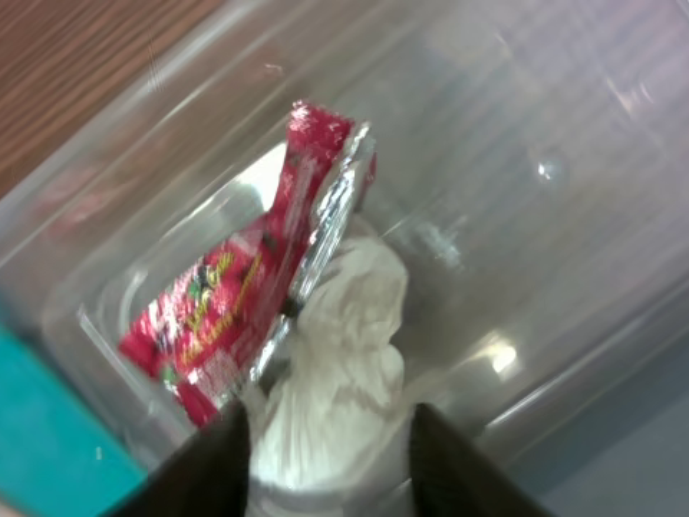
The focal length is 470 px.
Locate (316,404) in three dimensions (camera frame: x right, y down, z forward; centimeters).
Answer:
(-1.1, 5.5, 17.4)

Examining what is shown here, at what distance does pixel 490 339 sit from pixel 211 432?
161 millimetres

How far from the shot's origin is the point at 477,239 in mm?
207

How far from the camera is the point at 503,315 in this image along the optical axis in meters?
0.211

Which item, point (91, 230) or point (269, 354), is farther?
point (91, 230)

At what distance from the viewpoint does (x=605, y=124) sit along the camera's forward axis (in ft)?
0.664

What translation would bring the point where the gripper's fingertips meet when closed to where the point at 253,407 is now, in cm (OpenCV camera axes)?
(-3.1, 2.2, 8.1)

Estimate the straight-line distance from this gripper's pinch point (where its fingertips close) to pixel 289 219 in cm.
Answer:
8.5

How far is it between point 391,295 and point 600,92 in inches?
4.98

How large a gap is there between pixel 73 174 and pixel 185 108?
0.194 feet

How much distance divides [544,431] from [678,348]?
0.071m

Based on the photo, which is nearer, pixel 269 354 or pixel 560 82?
pixel 269 354

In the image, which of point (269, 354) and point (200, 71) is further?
point (200, 71)

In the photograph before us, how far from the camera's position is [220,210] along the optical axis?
20.2cm

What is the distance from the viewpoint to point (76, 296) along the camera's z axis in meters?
0.205

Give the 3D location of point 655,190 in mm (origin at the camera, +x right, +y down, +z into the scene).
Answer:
(135, -30, 207)

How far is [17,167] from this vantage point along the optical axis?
0.202 metres

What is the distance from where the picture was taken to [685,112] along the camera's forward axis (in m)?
0.203

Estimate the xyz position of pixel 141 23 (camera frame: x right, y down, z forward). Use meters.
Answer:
(-0.088, -0.101, 0.196)

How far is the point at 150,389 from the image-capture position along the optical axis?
0.679 feet

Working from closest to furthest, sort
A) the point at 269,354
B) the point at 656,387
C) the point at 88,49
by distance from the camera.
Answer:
1. the point at 269,354
2. the point at 88,49
3. the point at 656,387

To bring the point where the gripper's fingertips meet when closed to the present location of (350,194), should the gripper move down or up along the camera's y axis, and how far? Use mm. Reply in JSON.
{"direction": "up", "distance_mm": 57}

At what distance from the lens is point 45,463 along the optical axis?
0.692 ft

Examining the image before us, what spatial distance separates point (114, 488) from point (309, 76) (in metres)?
0.208

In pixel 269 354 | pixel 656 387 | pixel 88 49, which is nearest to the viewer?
pixel 269 354

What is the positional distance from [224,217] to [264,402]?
0.263 ft

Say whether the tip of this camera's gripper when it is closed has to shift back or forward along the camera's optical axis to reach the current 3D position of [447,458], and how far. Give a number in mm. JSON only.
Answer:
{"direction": "back", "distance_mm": 25}
